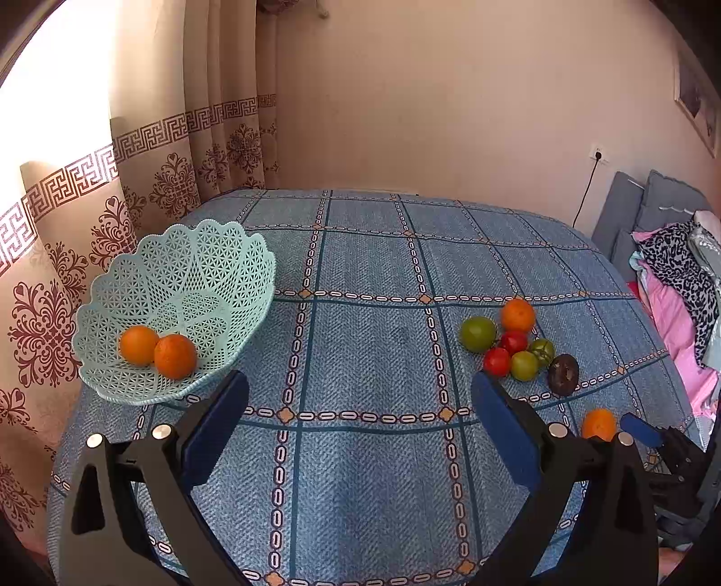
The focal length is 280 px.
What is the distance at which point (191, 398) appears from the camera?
0.185 metres

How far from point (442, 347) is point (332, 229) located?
219 mm

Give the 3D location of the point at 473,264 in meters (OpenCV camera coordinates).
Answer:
(0.152, -0.040, 0.341)

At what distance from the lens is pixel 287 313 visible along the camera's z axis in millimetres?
263

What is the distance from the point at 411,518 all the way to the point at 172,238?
353 mm

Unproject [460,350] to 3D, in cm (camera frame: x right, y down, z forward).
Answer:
(9.8, 5.2, 24.7)

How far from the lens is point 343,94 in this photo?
829 mm

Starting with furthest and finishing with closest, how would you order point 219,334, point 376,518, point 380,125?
1. point 380,125
2. point 219,334
3. point 376,518

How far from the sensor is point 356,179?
106.7 centimetres

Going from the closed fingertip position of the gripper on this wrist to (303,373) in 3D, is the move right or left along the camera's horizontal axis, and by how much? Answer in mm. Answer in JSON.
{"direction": "left", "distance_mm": 44}

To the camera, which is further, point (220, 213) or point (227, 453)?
point (220, 213)

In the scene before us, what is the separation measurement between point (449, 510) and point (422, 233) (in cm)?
34.7

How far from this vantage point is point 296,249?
1.085 feet

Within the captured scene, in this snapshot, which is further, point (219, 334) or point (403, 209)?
point (403, 209)

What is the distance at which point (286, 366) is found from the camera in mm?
222

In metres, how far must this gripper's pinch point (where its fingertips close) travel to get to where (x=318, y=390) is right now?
0.092

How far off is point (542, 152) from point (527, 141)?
0.103m

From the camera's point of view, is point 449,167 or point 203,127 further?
point 449,167

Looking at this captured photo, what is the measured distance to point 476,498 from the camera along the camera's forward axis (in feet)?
0.484

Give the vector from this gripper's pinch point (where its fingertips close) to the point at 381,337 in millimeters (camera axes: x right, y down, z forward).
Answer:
(22, 4, 122)

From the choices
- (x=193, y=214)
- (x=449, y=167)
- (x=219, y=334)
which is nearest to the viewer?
(x=219, y=334)

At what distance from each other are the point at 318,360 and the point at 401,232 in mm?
234

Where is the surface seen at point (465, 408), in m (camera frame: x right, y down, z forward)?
(0.089, 0.093, 0.203)

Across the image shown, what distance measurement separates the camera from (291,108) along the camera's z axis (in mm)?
858

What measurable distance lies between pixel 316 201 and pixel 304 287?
0.223 meters

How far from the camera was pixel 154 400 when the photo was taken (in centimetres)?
13.0

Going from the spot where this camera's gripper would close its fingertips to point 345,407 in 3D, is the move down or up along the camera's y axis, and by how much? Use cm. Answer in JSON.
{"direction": "down", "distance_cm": 4.8}
